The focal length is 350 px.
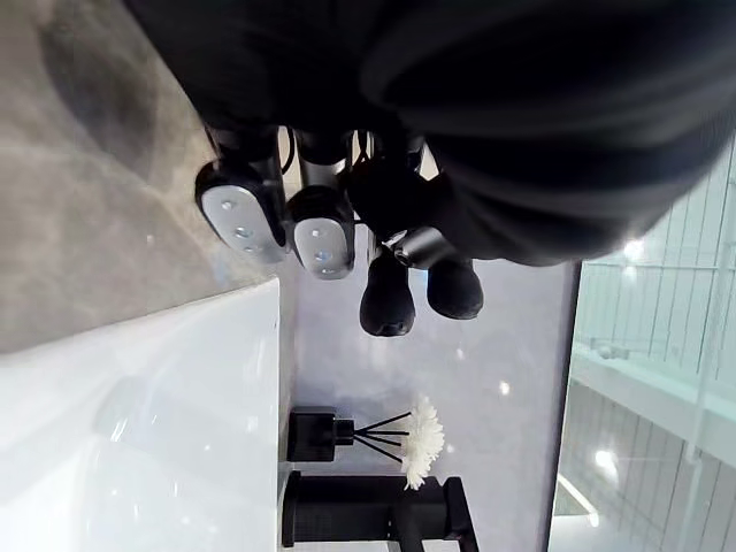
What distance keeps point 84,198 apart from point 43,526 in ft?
0.273

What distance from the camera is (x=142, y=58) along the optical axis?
0.101 metres

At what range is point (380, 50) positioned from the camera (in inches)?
1.89

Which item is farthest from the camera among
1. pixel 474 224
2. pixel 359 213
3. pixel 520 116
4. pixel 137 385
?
pixel 137 385

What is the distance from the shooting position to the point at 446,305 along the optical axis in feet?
0.377

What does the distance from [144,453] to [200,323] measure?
5.4 cm

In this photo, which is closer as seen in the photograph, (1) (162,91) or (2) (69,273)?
(2) (69,273)

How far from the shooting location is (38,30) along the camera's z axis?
6.5 centimetres

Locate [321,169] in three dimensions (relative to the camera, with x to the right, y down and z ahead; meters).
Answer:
(-0.016, -0.033, 0.097)

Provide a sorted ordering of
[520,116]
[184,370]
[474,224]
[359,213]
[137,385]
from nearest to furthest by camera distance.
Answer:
[520,116]
[474,224]
[359,213]
[137,385]
[184,370]

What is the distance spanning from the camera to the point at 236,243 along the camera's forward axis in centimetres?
11.0

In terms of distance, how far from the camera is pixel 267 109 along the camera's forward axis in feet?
0.229

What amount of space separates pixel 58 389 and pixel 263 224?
0.215 feet

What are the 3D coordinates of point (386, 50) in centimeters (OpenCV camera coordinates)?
(0.1, -3.2, 4.7)

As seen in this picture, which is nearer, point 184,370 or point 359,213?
point 359,213

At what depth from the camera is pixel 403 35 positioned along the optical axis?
0.146 feet

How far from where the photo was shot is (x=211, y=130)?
80mm

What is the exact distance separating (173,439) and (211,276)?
0.074 metres

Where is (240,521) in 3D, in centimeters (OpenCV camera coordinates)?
(-7.9, 13.5, 19.8)

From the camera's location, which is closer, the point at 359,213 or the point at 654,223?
the point at 654,223

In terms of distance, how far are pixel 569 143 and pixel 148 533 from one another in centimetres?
18.9

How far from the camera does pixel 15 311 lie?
0.226 feet

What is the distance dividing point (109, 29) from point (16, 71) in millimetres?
31
